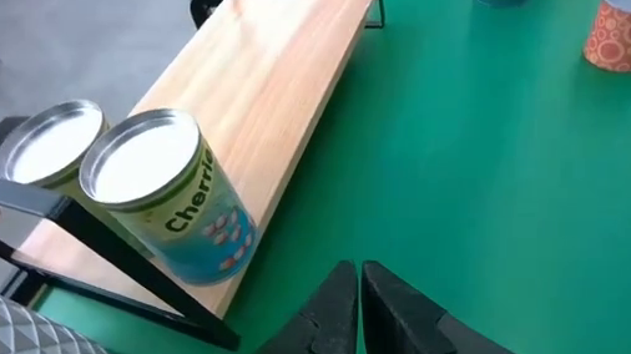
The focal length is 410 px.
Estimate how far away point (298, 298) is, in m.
0.30
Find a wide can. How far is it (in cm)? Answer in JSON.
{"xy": [152, 177], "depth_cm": 20.1}
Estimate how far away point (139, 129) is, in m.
0.23
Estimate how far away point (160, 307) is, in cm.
26.5
